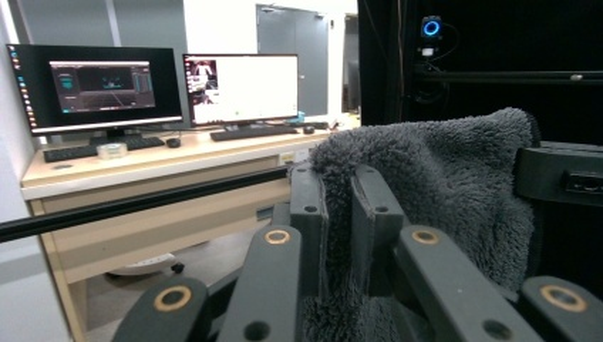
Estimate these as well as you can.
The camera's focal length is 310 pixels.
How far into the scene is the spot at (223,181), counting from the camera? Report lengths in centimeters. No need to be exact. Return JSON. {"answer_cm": 102}
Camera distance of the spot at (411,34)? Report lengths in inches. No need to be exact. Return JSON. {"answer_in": 51}
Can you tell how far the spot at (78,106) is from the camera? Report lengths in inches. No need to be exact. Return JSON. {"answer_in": 53}
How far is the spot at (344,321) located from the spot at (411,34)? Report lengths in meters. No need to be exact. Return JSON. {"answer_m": 1.42}
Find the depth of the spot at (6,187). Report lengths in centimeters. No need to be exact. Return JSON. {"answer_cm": 95}
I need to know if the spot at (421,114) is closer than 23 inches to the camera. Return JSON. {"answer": false}
